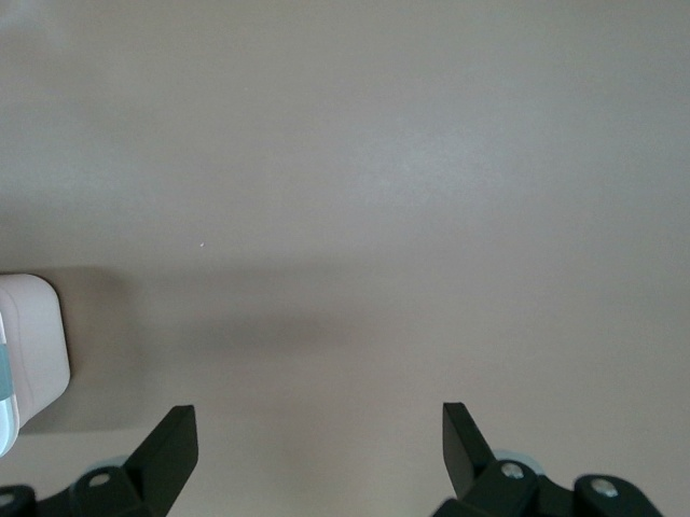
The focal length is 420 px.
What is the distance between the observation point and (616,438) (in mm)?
614

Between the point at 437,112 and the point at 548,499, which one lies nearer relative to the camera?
the point at 548,499

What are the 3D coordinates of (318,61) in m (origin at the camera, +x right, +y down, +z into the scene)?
(-0.039, -0.267, 0.558)

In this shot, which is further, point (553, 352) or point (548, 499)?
point (553, 352)

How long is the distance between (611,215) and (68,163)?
76.7 cm

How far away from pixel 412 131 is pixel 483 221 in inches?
6.20

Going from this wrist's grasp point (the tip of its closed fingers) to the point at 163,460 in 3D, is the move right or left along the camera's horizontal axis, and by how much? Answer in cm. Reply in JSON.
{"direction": "left", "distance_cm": 4.4}

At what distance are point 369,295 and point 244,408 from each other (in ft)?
0.849

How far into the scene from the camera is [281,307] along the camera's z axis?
23.90 inches

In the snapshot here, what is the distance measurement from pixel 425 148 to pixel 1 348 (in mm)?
580

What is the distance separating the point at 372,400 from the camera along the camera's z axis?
0.621m

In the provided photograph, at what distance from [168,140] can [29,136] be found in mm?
202

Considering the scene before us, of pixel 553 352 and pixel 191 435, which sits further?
pixel 553 352

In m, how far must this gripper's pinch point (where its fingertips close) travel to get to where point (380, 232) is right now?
0.438

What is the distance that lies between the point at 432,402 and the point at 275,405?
0.236m

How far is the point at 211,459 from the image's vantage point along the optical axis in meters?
0.645

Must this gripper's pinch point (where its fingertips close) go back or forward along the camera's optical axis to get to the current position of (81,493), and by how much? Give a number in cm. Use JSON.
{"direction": "back", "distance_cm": 6.4}

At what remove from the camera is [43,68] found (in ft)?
1.883

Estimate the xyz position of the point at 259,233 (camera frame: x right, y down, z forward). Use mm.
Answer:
(-125, -38, 594)

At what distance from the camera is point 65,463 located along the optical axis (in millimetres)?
657

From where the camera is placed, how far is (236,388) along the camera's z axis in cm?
62.7

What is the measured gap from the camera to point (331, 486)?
0.643 meters

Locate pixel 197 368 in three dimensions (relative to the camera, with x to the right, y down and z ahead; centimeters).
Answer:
(-22.5, 16.4, 62.6)

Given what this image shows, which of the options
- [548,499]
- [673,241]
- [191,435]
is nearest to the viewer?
[548,499]

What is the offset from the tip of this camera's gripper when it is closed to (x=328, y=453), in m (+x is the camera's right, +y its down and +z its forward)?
(-0.019, 0.237, 0.472)

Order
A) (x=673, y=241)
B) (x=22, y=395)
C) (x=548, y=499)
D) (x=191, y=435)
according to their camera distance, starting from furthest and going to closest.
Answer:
(x=673, y=241)
(x=22, y=395)
(x=191, y=435)
(x=548, y=499)

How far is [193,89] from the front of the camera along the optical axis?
57.0cm
